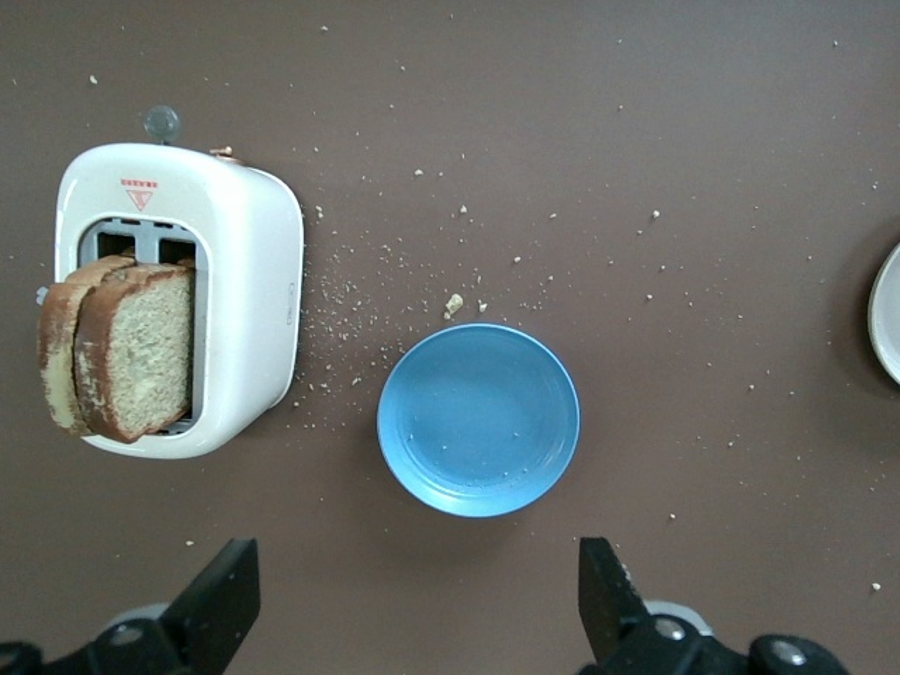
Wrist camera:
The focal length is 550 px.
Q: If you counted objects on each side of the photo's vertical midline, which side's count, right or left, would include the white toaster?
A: left
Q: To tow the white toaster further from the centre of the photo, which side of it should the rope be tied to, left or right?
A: left
